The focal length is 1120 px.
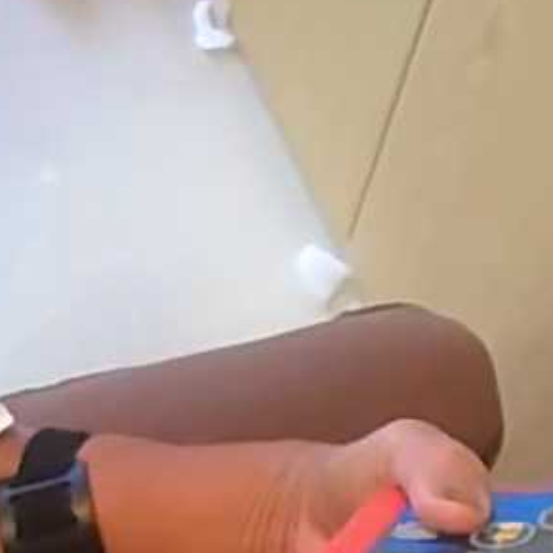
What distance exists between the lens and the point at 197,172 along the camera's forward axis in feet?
4.201

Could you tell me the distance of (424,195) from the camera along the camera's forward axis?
95.0cm

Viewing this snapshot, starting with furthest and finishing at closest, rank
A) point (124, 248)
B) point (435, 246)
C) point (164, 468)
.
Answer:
point (124, 248), point (435, 246), point (164, 468)

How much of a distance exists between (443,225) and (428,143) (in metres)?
0.071

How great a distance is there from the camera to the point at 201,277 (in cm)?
123.3

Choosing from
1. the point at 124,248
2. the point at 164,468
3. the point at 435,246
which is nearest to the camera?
the point at 164,468

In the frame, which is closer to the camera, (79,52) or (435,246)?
(435,246)

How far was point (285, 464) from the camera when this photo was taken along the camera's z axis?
1.362ft

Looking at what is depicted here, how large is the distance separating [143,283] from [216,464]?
2.718ft

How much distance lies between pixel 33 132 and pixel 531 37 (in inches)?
27.26

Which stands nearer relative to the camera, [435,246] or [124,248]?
[435,246]

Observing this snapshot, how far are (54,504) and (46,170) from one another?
3.043ft

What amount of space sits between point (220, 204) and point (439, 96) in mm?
406

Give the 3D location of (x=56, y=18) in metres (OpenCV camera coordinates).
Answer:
(-0.267, -0.311, 1.371)

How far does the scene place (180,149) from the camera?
129.6cm

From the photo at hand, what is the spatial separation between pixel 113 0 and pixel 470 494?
3.848 feet

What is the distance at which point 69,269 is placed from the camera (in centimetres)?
124.9

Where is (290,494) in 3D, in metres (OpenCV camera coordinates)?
(0.005, 0.080, 0.406)

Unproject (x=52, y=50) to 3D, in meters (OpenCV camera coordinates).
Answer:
(-0.270, -0.270, 1.357)

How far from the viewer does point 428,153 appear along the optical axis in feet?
3.074

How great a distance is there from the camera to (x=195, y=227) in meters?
1.249

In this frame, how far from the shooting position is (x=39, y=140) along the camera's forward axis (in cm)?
130.1
